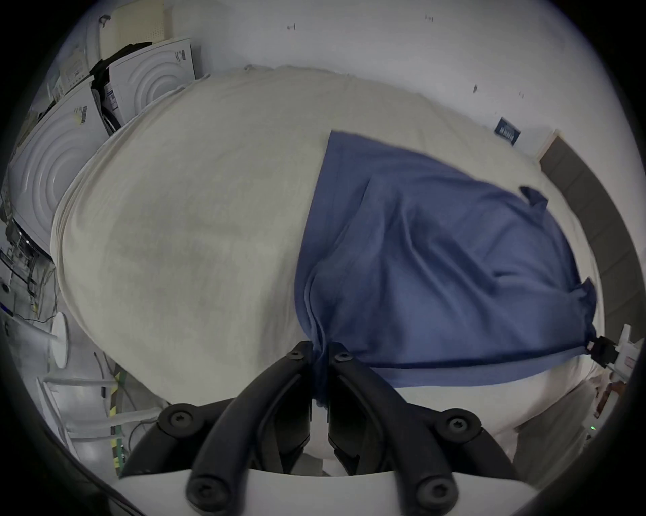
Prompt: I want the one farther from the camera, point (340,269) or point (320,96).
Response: Point (320,96).

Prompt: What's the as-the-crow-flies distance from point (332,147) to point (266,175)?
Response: Around 9.5 cm.

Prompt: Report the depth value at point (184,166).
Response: Around 19.1 cm.

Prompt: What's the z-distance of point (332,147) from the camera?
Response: Around 21.9 cm.

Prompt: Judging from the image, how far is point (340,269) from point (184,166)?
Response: Around 23.9 cm.

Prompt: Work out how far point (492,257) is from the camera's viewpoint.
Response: Around 17.6 cm.

